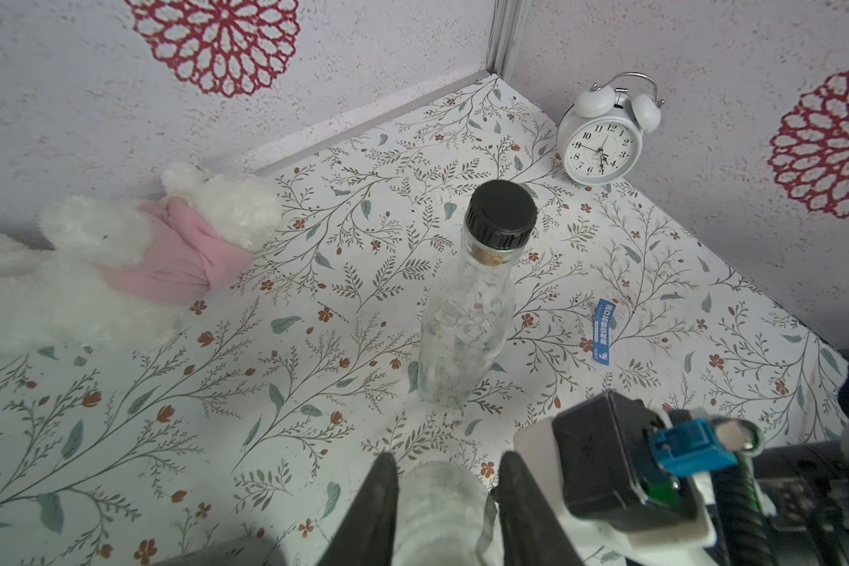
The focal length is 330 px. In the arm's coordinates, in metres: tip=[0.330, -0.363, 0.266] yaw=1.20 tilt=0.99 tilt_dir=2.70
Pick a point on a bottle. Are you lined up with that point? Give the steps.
Bottle: pixel (468, 313)
Spot straight below the gripper: (424, 479)
Error right in the image ≈ 0.016 m
Error up in the image ≈ 0.076 m
Image right, in the arm's axes = (cos(yaw), sin(yaw)) = (cos(1.20), sin(1.20)) = (0.362, 0.932)
Image up, in the arm's axes = (-sin(yaw), cos(yaw)) = (-0.932, 0.362)
Move = error right × image right + error up × image up = 0.016 × (0.362, 0.932) + 0.076 × (-0.932, 0.362) = (-0.065, 0.042) m
Target = tip + move = (0.330, -0.363) + (-0.065, 0.042) = (0.265, -0.321) m
Distance to move = √((-0.065)² + 0.042²) = 0.077 m
Lined up (within 0.02 m)? 0.077 ≥ 0.02, so no
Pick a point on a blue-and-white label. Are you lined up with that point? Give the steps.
Blue-and-white label: pixel (603, 309)
Spot straight below the gripper: (424, 479)
Error right in the image ≈ 0.219 m
Error up in the image ≈ 0.174 m
Image right, in the arm's axes = (cos(yaw), sin(yaw)) = (cos(1.20), sin(1.20)) = (0.362, 0.932)
Image up, in the arm's axes = (-sin(yaw), cos(yaw)) = (-0.932, 0.362)
Move = error right × image right + error up × image up = 0.219 × (0.362, 0.932) + 0.174 × (-0.932, 0.362) = (-0.083, 0.267) m
Target = tip + move = (0.330, -0.363) + (-0.083, 0.267) = (0.247, -0.096) m
Distance to move = √((-0.083)² + 0.267²) = 0.280 m
Lined up (within 0.02 m)? 0.280 ≥ 0.02, so no
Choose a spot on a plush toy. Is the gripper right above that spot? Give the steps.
Plush toy: pixel (137, 259)
Spot straight below the gripper: (424, 479)
Error right in the image ≈ -0.244 m
Error up in the image ≈ 0.147 m
Image right, in the arm's axes = (cos(yaw), sin(yaw)) = (cos(1.20), sin(1.20)) = (0.362, 0.932)
Image up, in the arm's axes = (-sin(yaw), cos(yaw)) = (-0.932, 0.362)
Move = error right × image right + error up × image up = -0.244 × (0.362, 0.932) + 0.147 × (-0.932, 0.362) = (-0.225, -0.174) m
Target = tip + move = (0.330, -0.363) + (-0.225, -0.174) = (0.105, -0.537) m
Distance to move = √((-0.225)² + (-0.174)²) = 0.284 m
Lined up (within 0.02 m)? 0.284 ≥ 0.02, so no
